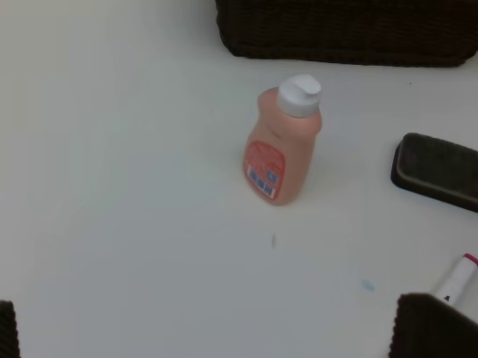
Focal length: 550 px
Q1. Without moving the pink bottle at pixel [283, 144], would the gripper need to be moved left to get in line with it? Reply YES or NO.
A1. NO

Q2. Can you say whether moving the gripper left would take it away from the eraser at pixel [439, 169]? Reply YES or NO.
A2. YES

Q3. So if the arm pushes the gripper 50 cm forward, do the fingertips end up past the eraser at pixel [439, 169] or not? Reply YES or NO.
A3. YES

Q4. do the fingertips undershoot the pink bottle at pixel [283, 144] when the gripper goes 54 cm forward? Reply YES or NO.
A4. NO

